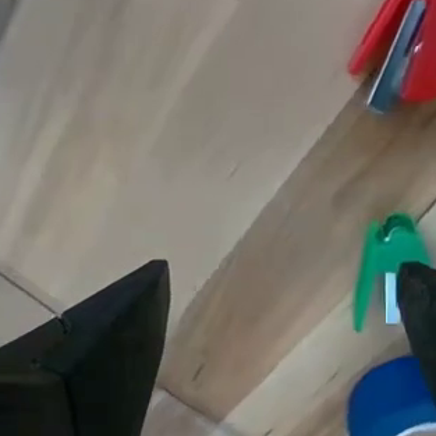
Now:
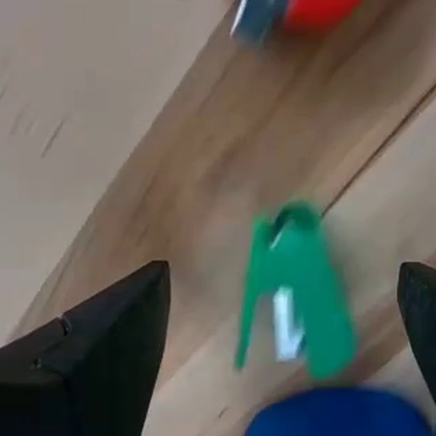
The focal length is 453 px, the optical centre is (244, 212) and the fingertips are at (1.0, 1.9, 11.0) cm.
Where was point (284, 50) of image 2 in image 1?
[395, 115]
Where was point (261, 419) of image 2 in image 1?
[367, 379]
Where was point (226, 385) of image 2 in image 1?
[345, 346]
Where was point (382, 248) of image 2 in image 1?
out of view
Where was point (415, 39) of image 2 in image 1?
out of view
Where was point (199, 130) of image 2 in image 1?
[332, 165]
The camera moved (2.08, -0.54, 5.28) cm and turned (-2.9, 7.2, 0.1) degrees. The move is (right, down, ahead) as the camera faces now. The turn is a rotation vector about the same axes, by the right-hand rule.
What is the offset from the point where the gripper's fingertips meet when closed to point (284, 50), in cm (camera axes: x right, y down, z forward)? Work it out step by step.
In image 1: (395, 115)
Lens distortion: small
Corrected for the turn = (395, 115) rotated by (2.9, -7.2, -0.1) degrees = (335, 94)
Disparity in x = 335 - 284 = 51 px
Pixels from centre = 335 - 244 = 91 px
Depth = (focal length * move right - pixels from centre * move ahead) / disparity = (453 * 2.08 - 91 * 5.28) / 51 = (942.24 - 480.48) / 51 = 461.76 / 51 = 9.1 cm
Right of the camera = (x - centre x) * depth / focal length = (284 - 244) * 9.1 / 453 = 0.8 cm
Down from the camera = (y - centre y) * depth / focal length = (50 - 212) * 9.1 / 453 = -3.3 cm
From the fingertips = (right, down, depth) - fingertips = (0.8, -3.3, 9.1) - (1.0, 1.9, 11.0) = (-0.2, -5.2, -1.9) cm
Between the fingers? no
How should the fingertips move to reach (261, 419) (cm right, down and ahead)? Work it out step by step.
In image 1: (367, 379)
Lens distortion: small
Corrected for the turn = (367, 379) rotated by (2.9, -7.2, -0.1) degrees = (306, 349)
Disparity in y = 349 - 419 = -70 px
Pixels from centre = 349 - 212 = 137 px
Depth = (focal length * move down - pixels from centre * move ahead) / disparity = (453 * (-0.54) - 137 * 5.28) / (-70) = (-244.62 - 723.36) / (-70) = -967.98 / (-70) = 13.8 cm
Right of the camera = (x - centre x) * depth / focal length = (261 - 244) * 13.8 / 453 = 0.5 cm
Down from the camera = (y - centre y) * depth / focal length = (419 - 212) * 13.8 / 453 = 6.3 cm
From the fingertips = (right, down, depth) - fingertips = (0.5, 6.3, 13.8) - (1.0, 1.9, 11.0) = (-0.5, 4.4, 2.8) cm
Between the fingers? no
